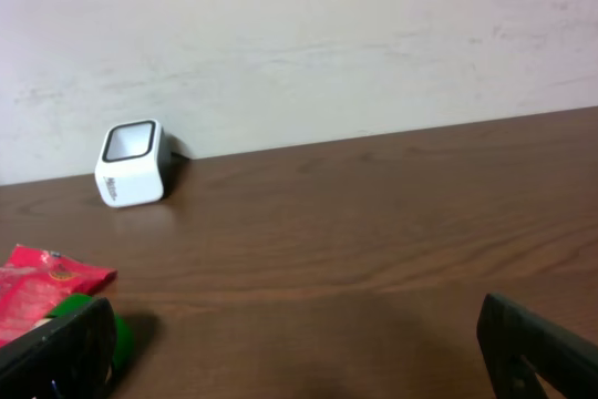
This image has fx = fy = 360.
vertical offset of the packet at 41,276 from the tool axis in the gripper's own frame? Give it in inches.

It's 5.4in down in the gripper's frame.

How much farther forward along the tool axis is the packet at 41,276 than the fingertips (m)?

Approx. 0.204m.

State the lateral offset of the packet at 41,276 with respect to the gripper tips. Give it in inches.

Maybe 9.5in to the left.

